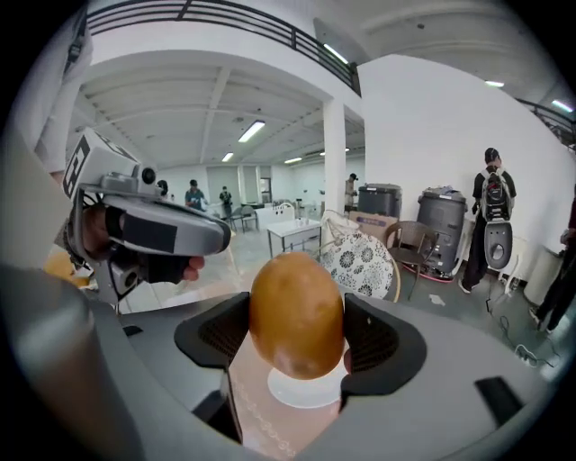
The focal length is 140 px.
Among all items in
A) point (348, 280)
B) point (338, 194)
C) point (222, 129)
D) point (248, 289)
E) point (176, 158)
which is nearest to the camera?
point (248, 289)

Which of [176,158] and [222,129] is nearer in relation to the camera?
[222,129]

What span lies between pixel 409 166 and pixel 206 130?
12.306ft

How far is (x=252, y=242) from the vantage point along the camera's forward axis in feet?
11.322

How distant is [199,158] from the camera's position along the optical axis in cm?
419.7

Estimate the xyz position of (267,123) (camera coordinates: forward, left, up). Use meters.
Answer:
(2.655, 0.567, 2.440)

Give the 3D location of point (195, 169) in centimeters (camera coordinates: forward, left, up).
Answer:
(458.6, 391.8, 242.5)

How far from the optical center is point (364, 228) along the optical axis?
159.5 cm

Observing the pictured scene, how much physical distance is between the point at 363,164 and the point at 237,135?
428.2cm

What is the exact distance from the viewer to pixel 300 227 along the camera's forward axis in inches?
68.50

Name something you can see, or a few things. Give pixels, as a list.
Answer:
- bare plate [306,390]

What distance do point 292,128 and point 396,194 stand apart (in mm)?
2887

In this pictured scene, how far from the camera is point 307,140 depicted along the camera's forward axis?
150.42 inches

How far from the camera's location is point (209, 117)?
1.712 meters

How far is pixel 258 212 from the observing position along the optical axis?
4.119m

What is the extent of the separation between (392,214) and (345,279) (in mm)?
1369

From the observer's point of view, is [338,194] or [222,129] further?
[222,129]

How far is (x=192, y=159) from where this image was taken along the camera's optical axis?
408.8 cm
